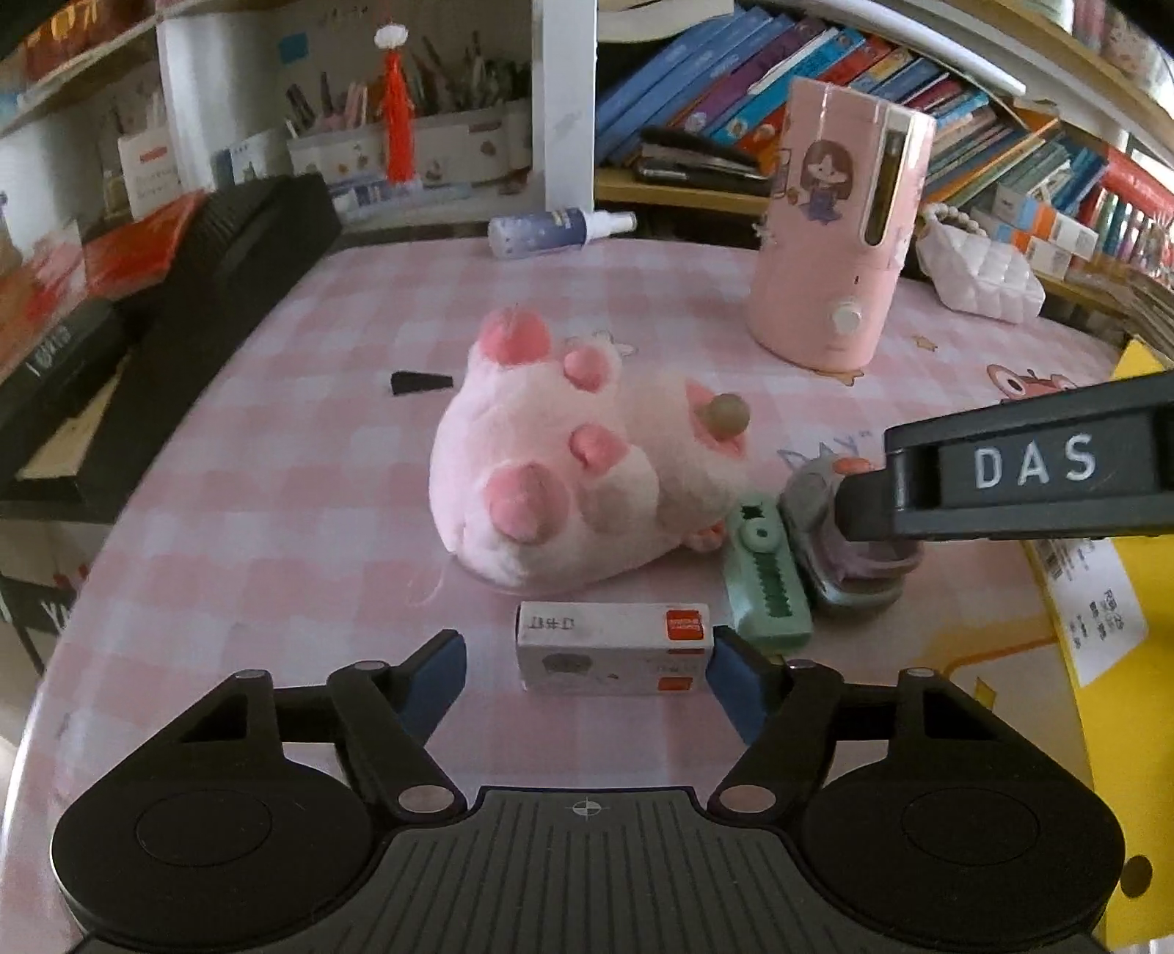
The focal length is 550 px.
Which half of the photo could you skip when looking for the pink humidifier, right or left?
Left
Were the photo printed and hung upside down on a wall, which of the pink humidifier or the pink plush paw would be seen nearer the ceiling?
The pink plush paw
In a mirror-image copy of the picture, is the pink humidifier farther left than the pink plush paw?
Yes
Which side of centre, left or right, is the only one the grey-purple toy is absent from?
Left
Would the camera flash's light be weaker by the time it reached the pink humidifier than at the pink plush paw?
Yes
